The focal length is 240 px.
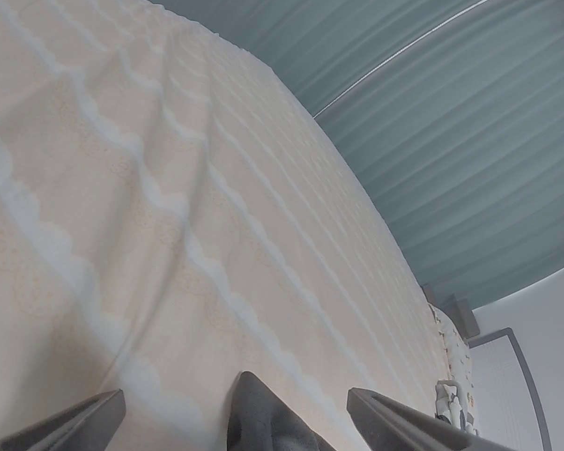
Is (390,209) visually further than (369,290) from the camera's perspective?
Yes

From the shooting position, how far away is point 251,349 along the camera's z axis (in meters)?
0.136

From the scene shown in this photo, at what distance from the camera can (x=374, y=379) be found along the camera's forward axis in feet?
0.850

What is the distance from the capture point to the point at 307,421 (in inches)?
5.48

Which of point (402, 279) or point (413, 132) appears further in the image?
point (413, 132)

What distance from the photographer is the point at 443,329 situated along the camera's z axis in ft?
3.663

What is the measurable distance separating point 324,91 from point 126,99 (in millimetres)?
1389

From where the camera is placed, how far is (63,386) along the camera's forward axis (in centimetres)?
5.0

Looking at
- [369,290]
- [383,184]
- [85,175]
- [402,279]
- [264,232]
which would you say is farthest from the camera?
[383,184]

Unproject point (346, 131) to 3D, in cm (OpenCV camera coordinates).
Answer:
(37.7, -53.8, 139.5)

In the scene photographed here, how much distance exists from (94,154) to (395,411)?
184 mm

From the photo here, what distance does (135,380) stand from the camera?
2.85 inches

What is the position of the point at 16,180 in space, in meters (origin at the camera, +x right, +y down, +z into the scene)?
(-0.116, -0.028, 0.071)

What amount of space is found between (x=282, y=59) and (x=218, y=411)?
1605 millimetres

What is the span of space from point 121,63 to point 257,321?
0.258 m

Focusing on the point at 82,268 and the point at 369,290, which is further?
the point at 369,290

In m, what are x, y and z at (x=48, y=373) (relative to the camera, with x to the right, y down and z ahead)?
(-0.079, 0.047, 0.048)

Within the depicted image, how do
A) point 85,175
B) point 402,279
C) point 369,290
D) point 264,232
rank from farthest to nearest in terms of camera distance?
point 402,279 > point 369,290 > point 264,232 > point 85,175

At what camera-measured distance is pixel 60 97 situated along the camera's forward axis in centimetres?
11.2

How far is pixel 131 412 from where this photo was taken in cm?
6.4

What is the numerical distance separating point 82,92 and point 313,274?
0.257 m

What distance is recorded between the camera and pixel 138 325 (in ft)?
0.286

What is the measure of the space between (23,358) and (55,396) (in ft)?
0.058
